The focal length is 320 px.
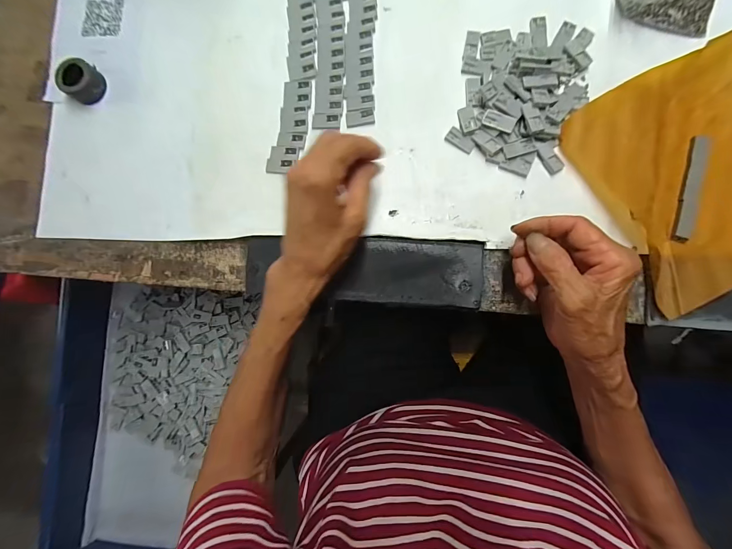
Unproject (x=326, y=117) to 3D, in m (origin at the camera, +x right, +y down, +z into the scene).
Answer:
(-0.039, -0.153, 0.310)

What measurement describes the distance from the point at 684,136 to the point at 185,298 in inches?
24.01

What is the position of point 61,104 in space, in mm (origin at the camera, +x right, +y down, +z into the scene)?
(-330, -184, 343)

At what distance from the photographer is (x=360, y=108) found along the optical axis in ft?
1.015

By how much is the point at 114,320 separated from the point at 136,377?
0.102 m

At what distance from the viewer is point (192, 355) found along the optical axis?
17.99 inches

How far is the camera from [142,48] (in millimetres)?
343

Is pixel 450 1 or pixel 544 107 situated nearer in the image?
pixel 544 107

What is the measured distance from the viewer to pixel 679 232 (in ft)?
0.901

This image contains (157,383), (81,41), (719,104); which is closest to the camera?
(719,104)

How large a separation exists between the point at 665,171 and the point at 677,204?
3.1 centimetres

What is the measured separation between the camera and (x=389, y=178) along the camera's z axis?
30.0 cm

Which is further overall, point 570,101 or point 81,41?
point 81,41

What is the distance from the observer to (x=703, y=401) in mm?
803

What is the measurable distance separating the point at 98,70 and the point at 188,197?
0.175 meters

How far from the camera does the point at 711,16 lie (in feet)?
0.955

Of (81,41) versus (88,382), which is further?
(88,382)

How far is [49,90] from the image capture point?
344mm

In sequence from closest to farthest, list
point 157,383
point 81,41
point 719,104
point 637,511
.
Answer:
point 637,511
point 719,104
point 81,41
point 157,383

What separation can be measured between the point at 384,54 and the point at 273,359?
0.304 m

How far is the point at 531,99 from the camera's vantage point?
0.283 m

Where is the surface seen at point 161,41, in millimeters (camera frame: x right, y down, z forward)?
(-221, -251, 342)

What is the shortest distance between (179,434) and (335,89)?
0.515 metres
